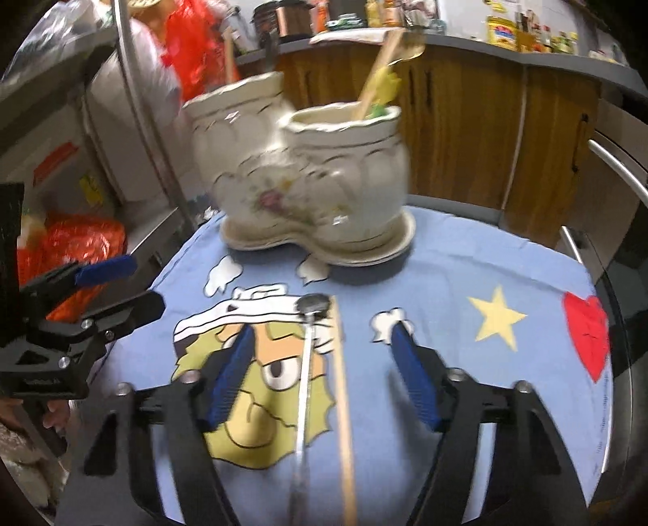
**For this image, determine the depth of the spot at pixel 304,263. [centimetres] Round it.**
About 22cm.

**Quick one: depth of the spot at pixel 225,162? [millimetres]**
About 158mm.

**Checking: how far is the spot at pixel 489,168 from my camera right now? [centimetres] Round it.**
About 78cm.

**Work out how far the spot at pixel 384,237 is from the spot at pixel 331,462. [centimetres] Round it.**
About 16cm.

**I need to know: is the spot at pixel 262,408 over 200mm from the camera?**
No.

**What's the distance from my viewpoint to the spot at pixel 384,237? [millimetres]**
About 187mm.

